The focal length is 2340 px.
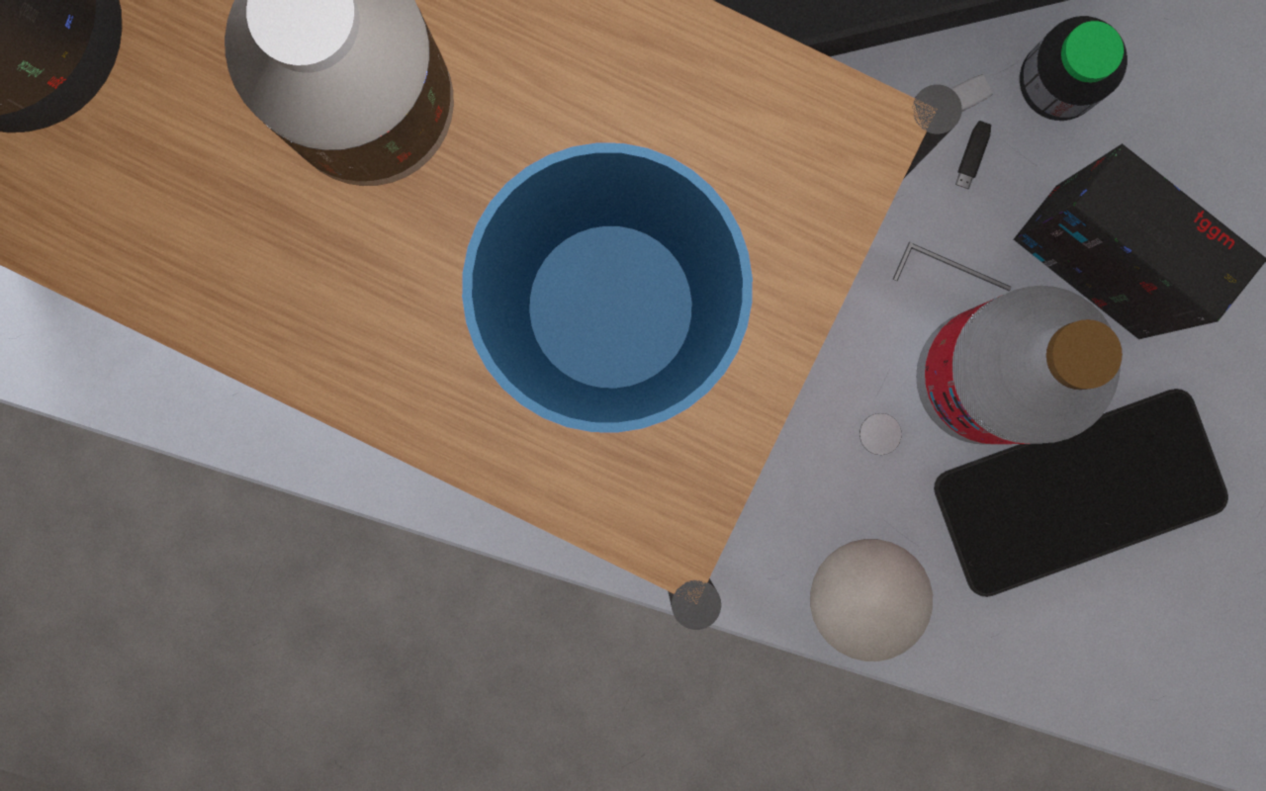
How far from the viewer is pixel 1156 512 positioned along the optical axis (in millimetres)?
1298

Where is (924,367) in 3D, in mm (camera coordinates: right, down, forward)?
(159, -15, 1274)

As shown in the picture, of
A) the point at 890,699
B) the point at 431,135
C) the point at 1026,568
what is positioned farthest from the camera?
the point at 890,699

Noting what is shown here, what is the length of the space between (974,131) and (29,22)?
70.5cm

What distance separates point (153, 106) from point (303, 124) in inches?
5.61

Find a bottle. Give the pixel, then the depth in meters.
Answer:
(343, 82), 0.677 meters

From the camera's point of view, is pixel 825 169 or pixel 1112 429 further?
pixel 1112 429

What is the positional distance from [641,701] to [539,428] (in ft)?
4.089

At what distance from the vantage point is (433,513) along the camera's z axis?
1307 millimetres

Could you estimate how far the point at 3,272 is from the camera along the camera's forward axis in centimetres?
131.1

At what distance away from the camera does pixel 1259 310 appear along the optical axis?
1309mm

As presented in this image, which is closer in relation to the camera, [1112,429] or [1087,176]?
[1087,176]

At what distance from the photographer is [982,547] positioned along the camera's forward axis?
1.298m

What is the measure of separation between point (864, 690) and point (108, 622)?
66.1 centimetres

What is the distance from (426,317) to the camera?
813mm

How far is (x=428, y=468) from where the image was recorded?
2.664ft

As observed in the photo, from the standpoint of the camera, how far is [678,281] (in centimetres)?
80.9

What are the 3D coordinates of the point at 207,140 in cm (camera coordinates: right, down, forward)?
(-14.9, -8.9, 81.5)
